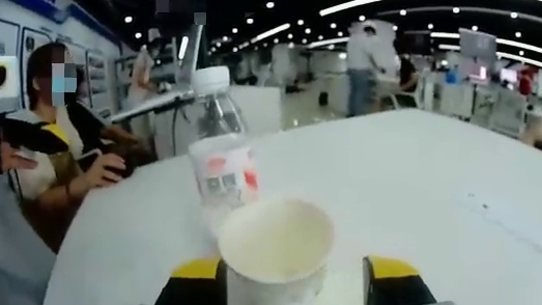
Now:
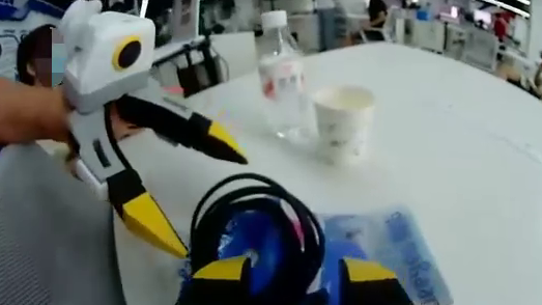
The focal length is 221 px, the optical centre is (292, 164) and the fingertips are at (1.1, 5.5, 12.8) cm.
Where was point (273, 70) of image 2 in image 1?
[199, 164]
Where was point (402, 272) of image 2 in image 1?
out of view
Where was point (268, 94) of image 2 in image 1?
[201, 195]
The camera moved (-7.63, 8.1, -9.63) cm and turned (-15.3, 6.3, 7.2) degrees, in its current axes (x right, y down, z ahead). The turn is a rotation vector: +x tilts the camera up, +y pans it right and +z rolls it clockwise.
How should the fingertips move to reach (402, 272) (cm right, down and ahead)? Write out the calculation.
Match in image 1: out of view, so can't triangulate
Depth by eye ≈ 13.5 cm
Right of the camera ≈ 8.2 cm
Down from the camera ≈ 8.0 cm
From the fingertips = (right, down, depth) - fingertips = (8.2, 8.0, 13.5) - (1.1, 5.5, 12.8) = (7.1, 2.5, 0.7) cm
Is that point where the fingertips would close? no
